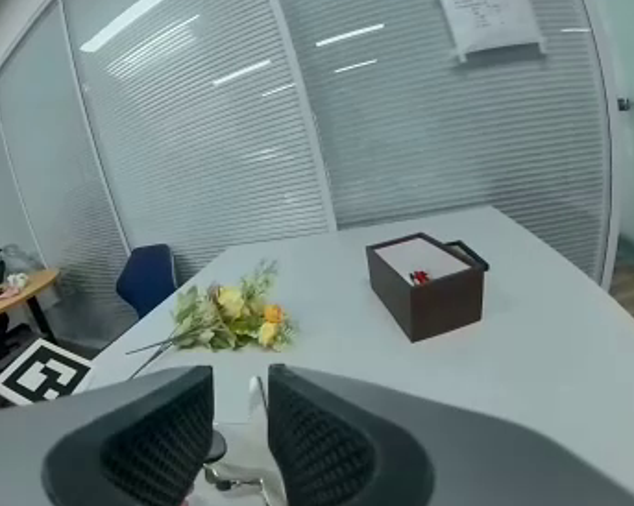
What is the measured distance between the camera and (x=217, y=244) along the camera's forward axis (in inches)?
46.61

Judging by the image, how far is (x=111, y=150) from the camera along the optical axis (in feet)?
3.564

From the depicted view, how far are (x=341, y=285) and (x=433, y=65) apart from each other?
2.523ft

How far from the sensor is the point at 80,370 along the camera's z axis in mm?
163

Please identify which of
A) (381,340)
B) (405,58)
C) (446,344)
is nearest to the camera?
(446,344)

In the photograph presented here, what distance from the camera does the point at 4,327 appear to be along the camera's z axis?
4.530ft

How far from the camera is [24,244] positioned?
5.071ft

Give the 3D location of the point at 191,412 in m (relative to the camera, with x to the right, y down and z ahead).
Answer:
(-0.042, 0.060, 0.088)

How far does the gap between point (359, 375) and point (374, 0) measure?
3.500 feet

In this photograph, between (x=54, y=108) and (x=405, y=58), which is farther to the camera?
(x=54, y=108)

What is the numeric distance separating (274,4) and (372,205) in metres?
0.802

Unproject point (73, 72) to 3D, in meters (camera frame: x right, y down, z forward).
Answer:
(-1.217, -0.964, 0.922)

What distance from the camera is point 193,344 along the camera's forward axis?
514 mm

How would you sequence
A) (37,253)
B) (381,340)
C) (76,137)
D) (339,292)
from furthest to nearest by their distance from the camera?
(37,253) > (76,137) > (339,292) > (381,340)

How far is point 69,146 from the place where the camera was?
3.659 ft

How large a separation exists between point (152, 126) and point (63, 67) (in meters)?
0.790

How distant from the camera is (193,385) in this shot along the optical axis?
0.296ft

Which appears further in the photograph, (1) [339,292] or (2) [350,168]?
(2) [350,168]

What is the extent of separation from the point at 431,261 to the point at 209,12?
1.139 m

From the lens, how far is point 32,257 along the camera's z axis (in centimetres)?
158.0

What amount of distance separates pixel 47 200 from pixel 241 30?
170.4 centimetres

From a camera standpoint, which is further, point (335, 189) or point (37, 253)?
point (37, 253)

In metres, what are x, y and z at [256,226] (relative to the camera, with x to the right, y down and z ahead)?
(-0.245, -0.109, 1.118)
